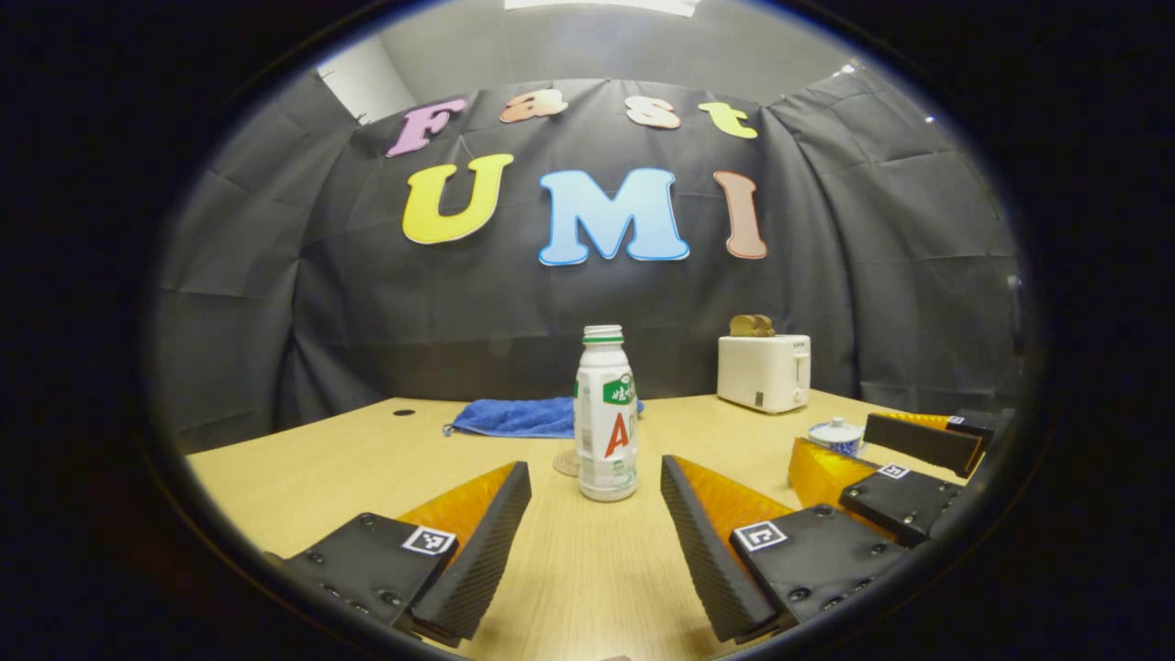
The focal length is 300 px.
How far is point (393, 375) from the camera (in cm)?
68.3
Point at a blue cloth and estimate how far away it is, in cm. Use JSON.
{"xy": [528, 419], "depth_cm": 50.7}
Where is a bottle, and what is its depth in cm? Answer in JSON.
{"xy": [606, 386], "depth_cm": 26.0}
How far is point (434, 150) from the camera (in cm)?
64.9
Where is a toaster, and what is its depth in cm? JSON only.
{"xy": [765, 364], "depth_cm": 51.4}
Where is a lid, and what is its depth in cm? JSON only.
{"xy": [598, 333], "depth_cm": 26.9}
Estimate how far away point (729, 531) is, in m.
0.07
